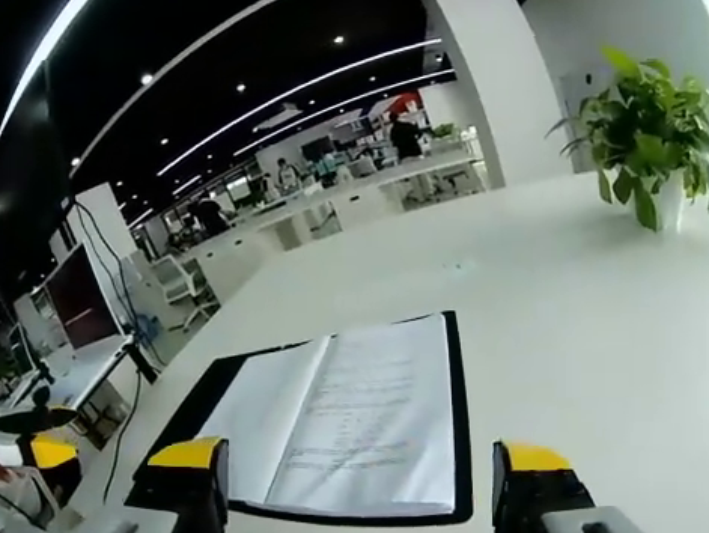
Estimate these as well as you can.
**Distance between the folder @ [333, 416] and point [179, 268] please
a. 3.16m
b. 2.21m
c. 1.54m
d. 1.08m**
a

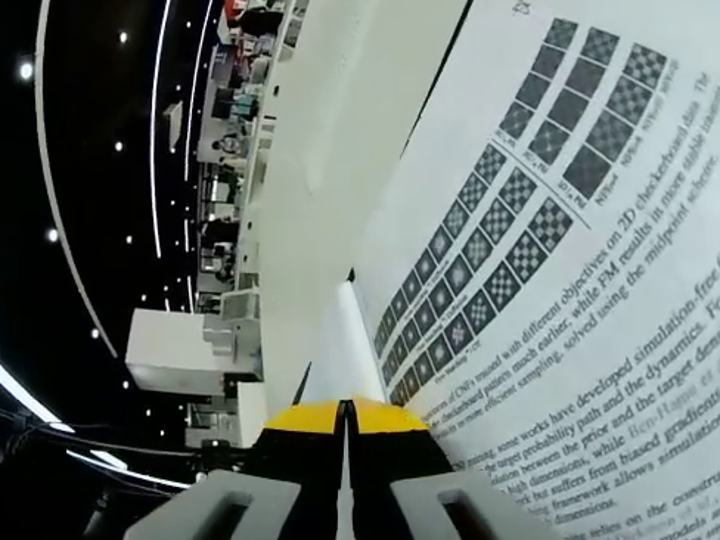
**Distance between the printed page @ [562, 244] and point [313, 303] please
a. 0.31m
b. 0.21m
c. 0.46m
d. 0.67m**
b

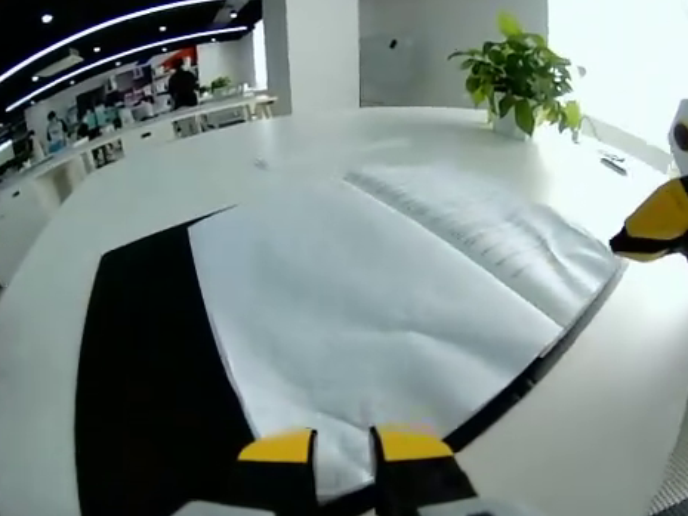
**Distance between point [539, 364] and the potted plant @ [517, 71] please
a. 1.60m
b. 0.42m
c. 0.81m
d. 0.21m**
c

